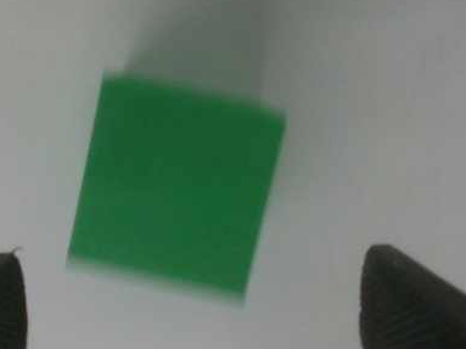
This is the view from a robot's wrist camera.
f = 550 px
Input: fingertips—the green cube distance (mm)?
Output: 41
